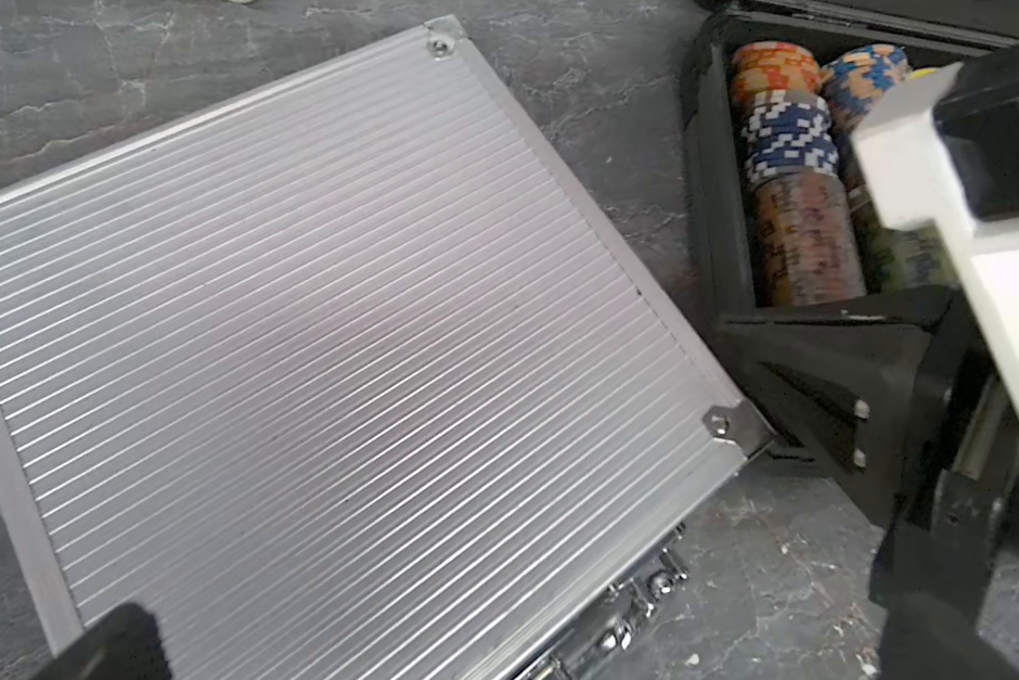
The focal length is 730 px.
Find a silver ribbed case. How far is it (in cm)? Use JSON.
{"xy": [339, 386], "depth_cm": 23.0}
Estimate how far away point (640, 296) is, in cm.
26.3
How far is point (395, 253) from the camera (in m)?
0.255
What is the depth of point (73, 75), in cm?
33.5
